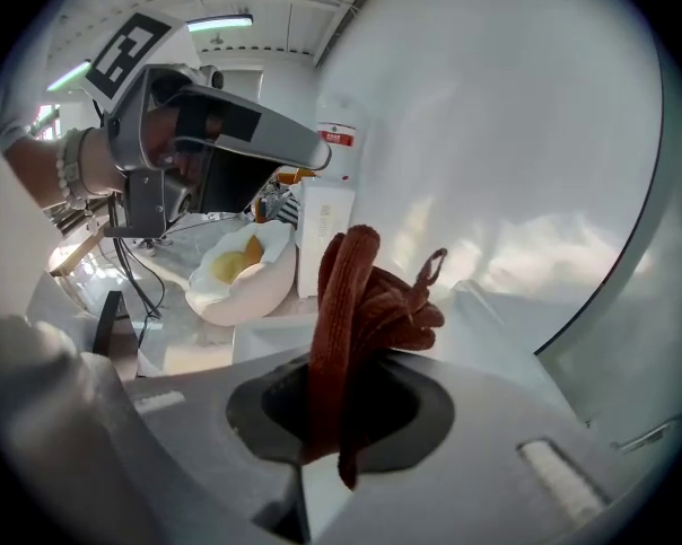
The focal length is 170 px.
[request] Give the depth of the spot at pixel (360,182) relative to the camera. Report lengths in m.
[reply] 0.932
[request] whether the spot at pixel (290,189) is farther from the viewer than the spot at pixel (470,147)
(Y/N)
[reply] Y
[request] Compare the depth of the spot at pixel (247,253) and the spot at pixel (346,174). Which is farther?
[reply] spot at pixel (247,253)
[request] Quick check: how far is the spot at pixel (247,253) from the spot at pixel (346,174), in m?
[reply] 0.924
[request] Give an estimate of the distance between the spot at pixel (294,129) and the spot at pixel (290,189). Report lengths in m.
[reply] 1.745
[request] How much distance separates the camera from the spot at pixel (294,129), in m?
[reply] 0.087
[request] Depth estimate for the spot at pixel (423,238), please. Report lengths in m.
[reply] 0.537
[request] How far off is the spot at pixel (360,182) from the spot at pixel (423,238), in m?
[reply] 0.603
